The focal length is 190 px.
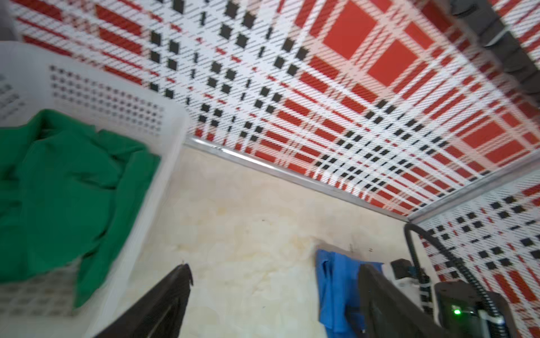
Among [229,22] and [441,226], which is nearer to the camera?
[229,22]

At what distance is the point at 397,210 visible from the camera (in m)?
0.757

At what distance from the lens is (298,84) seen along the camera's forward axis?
1.367 ft

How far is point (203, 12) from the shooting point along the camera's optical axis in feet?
1.050

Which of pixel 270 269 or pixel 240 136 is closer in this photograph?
pixel 270 269

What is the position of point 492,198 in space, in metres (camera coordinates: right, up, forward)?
(0.710, -0.093, 0.610)

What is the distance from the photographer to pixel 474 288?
25.8 cm

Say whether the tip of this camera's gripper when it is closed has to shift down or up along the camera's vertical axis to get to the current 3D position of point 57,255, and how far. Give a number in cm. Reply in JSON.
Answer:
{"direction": "down", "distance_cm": 4.1}

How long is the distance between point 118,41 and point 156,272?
384 mm

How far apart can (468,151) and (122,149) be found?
0.862 m

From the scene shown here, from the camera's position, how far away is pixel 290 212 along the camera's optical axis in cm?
48.7

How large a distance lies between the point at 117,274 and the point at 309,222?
1.302 ft

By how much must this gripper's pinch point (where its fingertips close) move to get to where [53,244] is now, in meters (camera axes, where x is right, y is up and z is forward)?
(-0.243, -0.030, 0.117)

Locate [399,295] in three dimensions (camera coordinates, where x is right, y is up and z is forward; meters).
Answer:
(0.048, -0.045, 0.072)

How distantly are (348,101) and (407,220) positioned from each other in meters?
0.598

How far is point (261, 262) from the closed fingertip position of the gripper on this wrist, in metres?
0.310

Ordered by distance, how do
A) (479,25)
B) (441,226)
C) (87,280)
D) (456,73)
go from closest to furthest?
(87,280) → (479,25) → (456,73) → (441,226)

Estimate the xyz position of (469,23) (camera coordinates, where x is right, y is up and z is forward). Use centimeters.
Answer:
(30.6, 20.9, 29.4)

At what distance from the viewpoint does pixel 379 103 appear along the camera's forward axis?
451 mm

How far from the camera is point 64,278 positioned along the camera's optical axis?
237 mm

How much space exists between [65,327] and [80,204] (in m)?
0.131

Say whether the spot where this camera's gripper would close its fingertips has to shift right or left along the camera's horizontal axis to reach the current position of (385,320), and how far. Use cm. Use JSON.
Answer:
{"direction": "right", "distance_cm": 4.5}

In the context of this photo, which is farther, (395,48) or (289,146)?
(289,146)

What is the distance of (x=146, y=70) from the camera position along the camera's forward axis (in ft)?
1.266

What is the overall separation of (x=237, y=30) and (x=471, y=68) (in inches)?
18.53

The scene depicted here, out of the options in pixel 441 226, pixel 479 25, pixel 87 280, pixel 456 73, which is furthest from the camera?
pixel 441 226

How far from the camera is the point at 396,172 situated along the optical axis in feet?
2.061
